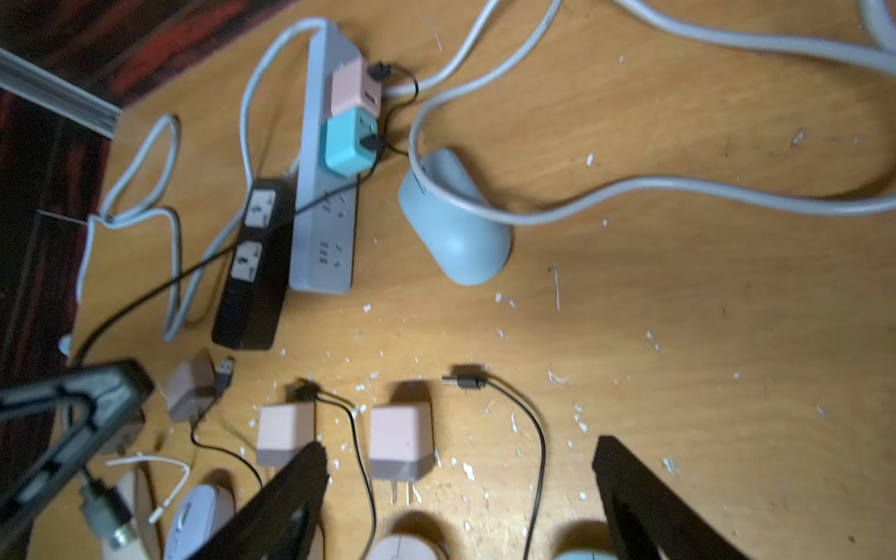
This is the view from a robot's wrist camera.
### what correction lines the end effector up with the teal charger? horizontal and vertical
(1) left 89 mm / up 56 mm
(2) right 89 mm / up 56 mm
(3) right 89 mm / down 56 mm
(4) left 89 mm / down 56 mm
1

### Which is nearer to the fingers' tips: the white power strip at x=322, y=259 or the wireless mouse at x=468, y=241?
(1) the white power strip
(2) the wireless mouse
2

